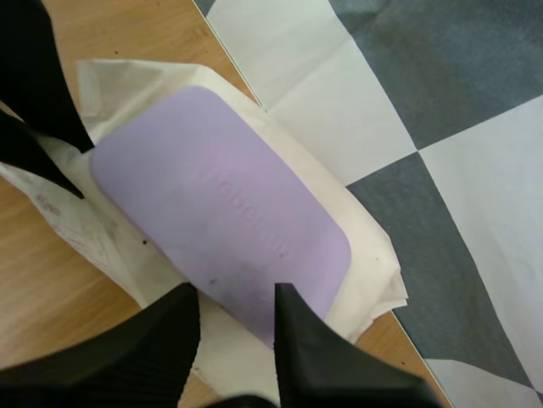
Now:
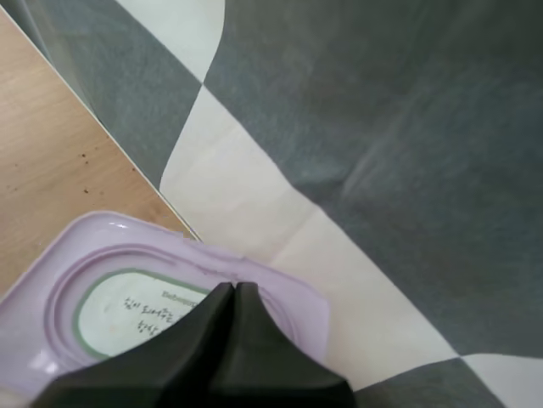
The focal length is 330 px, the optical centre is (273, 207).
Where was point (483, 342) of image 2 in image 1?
[436, 132]
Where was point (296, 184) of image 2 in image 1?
[340, 13]
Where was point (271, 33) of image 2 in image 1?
out of view
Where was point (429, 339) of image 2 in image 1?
[401, 141]
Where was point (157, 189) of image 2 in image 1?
[204, 14]
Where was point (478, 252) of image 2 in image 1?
[455, 59]
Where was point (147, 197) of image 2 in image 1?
[195, 19]
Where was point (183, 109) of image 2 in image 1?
out of view
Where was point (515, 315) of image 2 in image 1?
[462, 104]
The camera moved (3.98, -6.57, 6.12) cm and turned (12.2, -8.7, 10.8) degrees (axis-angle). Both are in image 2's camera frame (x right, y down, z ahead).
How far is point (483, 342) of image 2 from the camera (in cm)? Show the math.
Match in image 1: (436, 132)
Lens distortion: small
With the camera's turn undone = (436, 132) rotated by (-12.2, 8.7, -10.8) degrees = (484, 165)
Shift in y = 165 - 342 = -177 px
Pixels from centre = 165 - 207 = -42 px
Depth = (focal length × move down - pixels from centre × move ahead) / shift = (330 × (-6.57) - (-42) × 6.12) / (-177) = (-2168.1 - (-257.04)) / (-177) = -1911.06 / (-177) = 10.8 cm
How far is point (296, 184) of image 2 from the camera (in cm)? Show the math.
Match in image 1: (340, 13)
Lens distortion: small
With the camera's turn undone = (340, 13) rotated by (-12.2, 8.7, -10.8) degrees = (355, 81)
Shift in y = 81 - 184 = -103 px
Pixels from centre = 81 - 207 = -126 px
Depth = (focal length × move down - pixels from centre × move ahead) / shift = (330 × (-6.57) - (-126) × 6.12) / (-103) = (-2168.1 - (-771.12)) / (-103) = -1396.98 / (-103) = 13.6 cm
